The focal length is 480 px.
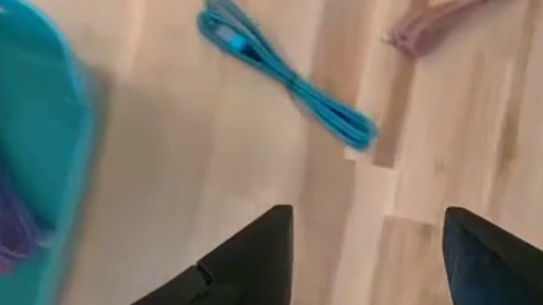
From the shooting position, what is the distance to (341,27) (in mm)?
396

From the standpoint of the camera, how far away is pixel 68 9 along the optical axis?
0.39m

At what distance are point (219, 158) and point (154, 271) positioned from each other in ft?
0.34

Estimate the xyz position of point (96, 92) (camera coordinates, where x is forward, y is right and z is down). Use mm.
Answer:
(392, -135, -47)

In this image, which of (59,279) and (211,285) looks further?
(59,279)

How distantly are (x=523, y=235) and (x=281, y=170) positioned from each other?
8.77 inches

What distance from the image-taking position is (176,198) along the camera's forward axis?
0.39m

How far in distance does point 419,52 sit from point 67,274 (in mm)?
337

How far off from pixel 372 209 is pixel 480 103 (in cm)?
13.3

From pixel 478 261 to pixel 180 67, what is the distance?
34.2cm

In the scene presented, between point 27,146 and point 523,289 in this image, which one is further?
point 27,146

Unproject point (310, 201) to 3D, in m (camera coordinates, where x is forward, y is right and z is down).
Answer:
(0.397, 0.033, 0.040)

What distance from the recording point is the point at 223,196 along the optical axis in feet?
1.30

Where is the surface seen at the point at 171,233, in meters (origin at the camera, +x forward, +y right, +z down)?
(0.394, -0.078, 0.065)

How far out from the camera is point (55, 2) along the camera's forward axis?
39.1 cm

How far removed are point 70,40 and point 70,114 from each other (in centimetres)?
5.8

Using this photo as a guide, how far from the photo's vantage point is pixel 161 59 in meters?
0.39

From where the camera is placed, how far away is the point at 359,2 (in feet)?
1.30

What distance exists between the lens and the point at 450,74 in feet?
1.31

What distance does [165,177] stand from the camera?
39.4 cm

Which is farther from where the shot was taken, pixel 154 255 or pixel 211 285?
pixel 154 255
